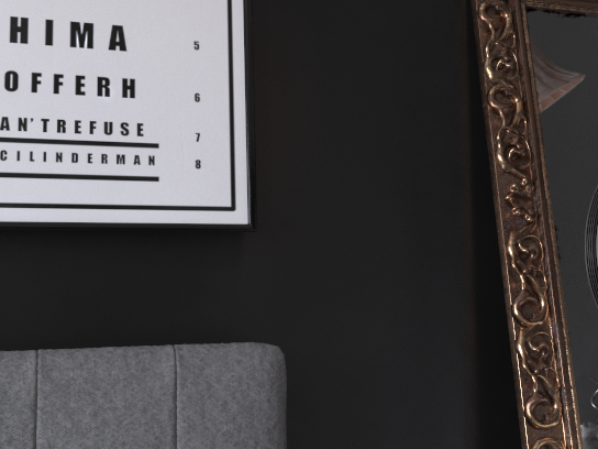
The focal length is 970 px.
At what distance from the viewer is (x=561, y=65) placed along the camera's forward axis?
2224 millimetres

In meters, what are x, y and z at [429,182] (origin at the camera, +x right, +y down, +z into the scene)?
(0.29, -0.09, 2.13)

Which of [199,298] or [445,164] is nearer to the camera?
[199,298]

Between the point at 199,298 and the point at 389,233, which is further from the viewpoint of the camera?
the point at 389,233

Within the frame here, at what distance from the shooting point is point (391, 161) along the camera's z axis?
6.93 feet

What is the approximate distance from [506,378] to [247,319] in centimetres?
59

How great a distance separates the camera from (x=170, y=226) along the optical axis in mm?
1893

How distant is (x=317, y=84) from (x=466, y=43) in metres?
0.39

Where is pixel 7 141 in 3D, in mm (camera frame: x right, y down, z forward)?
(-532, -153, 1837)

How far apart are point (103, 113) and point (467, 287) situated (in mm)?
848

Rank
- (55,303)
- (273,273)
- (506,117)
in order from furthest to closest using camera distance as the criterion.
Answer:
(506,117) > (273,273) > (55,303)

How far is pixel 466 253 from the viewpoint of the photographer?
2.13 metres

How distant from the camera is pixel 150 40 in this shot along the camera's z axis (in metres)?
1.94

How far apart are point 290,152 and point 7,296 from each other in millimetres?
620

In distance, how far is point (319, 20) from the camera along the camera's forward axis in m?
2.11

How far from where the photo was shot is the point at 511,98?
2156 millimetres

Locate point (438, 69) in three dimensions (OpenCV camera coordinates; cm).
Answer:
(31, -35, 218)

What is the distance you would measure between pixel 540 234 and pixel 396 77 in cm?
47

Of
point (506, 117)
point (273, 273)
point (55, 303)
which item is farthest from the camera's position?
point (506, 117)

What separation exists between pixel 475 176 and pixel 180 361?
2.64 ft

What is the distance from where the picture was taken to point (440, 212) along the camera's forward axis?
2.13 meters

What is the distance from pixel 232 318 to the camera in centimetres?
196
